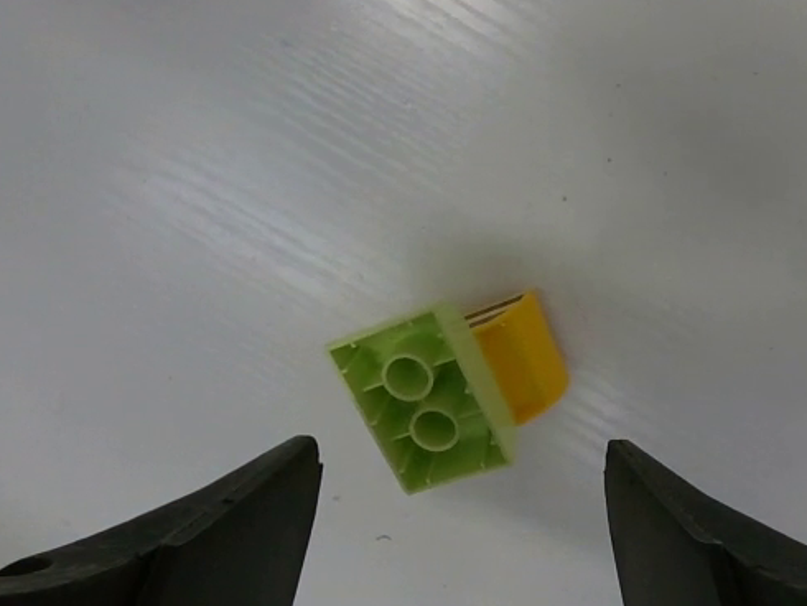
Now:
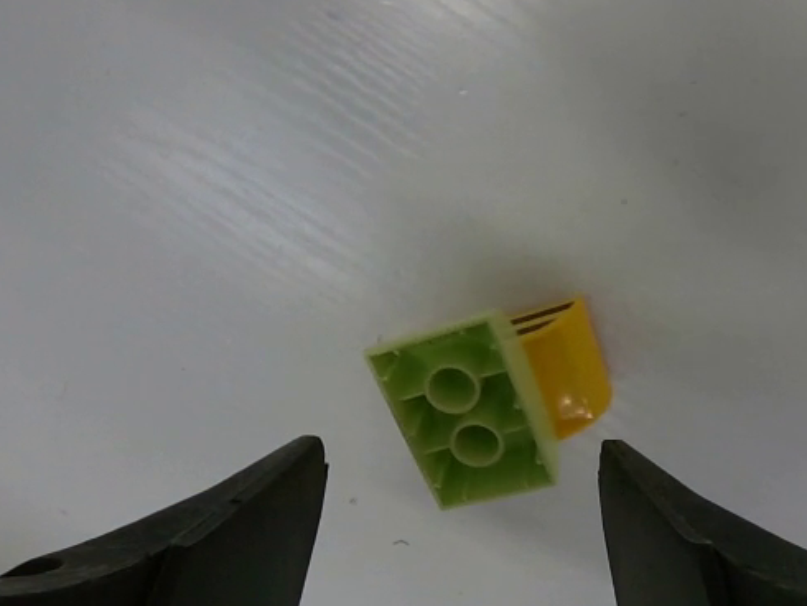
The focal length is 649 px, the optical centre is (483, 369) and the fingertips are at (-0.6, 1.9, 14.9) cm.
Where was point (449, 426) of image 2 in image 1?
[409, 413]
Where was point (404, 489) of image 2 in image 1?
[383, 480]
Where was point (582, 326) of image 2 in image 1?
[534, 317]
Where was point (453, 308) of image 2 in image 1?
[415, 307]
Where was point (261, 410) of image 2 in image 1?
[244, 414]
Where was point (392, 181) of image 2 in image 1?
[352, 191]
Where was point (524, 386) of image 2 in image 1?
[475, 373]
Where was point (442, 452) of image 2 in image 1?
[405, 439]
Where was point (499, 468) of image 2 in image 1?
[457, 451]
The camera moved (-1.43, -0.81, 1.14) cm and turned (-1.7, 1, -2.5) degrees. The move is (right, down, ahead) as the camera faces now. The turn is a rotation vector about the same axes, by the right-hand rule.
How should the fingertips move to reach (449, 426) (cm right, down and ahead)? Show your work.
Same point in image 1: (409, 413)
Lens distortion: small
With the camera's turn undone = (409, 413) rotated by (1.7, -1, 2.5) degrees = (396, 390)
Parallax in x = 396 - 449 = -53 px
Pixels from centre = 396 - 483 = -87 px
Depth = (focal length * move right - pixels from centre * move ahead) / parallax = (649 * (-1.43) - (-87) * 1.14) / (-53) = (-928.07 - (-99.18)) / (-53) = -828.89 / (-53) = 15.6 cm
Right of the camera = (x - centre x) * depth / focal length = (449 - 483) * 15.6 / 649 = -0.8 cm
Down from the camera = (y - centre y) * depth / focal length = (426 - 369) * 15.6 / 649 = 1.4 cm
Offset = (right, down, depth) - fingertips = (-0.8, 1.4, 15.6) - (-0.6, 1.9, 14.9) = (-0.2, -0.5, 0.7) cm
Would closing now pinch that exact spot? maybe
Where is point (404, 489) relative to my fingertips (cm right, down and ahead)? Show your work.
Same point in image 1: (383, 480)
Lens distortion: small
With the camera's turn undone = (383, 480) rotated by (1.7, -1, 2.5) degrees = (368, 456)
Parallax in x = 368 - 404 = -36 px
Pixels from centre = 368 - 483 = -115 px
Depth = (focal length * move right - pixels from centre * move ahead) / parallax = (649 * (-1.43) - (-115) * 1.14) / (-36) = (-928.07 - (-131.1)) / (-36) = -796.97 / (-36) = 22.1 cm
Right of the camera = (x - centre x) * depth / focal length = (404 - 483) * 22.1 / 649 = -2.7 cm
Down from the camera = (y - centre y) * depth / focal length = (489 - 369) * 22.1 / 649 = 4.1 cm
Offset = (right, down, depth) - fingertips = (-2.7, 4.1, 22.1) - (-0.6, 1.9, 14.9) = (-2.1, 2.2, 7.2) cm
Would closing now pinch that exact spot? no
